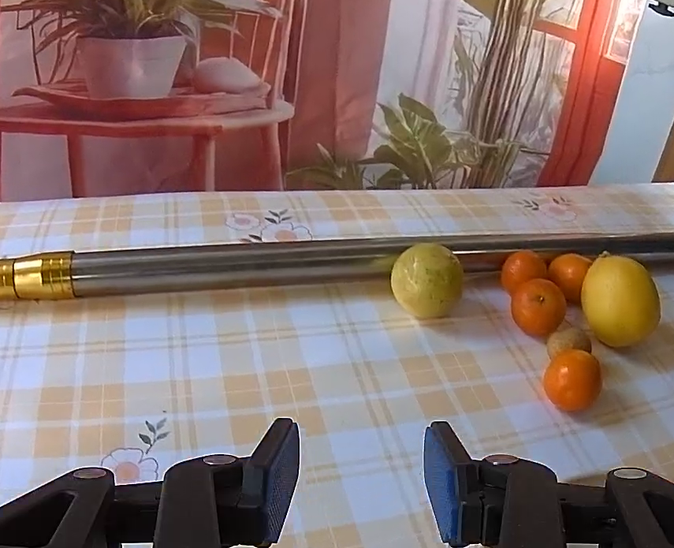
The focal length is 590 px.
Query: The surface at (277, 173) from the surface at (271, 229), distance? Reply in plain English.
Result: It comes to 38.7 cm.
Query: Tell me how far it is between the surface at (214, 59) and the surface at (411, 86). Reply in plain English.
Result: It's about 26.9 cm.
Query: Camera distance of the surface at (271, 229)? Reply in plain English.
Result: It's about 45.6 cm away.
Query: Please estimate how far the surface at (591, 279) lies from the surface at (327, 76). Reply in plain English.
Result: 50.4 cm
Query: Which lies at the greater depth: the surface at (591, 279) or the surface at (327, 76)? Reply in plain English.
Result: The surface at (327, 76) is more distant.
Query: How much distance separates the camera from the surface at (411, 86)? Reply in plain English.
Result: 78.1 cm.
Query: What is the distance between the camera and the surface at (54, 544)? Reply in plain English.
Result: The surface at (54, 544) sits about 6.8 cm away.
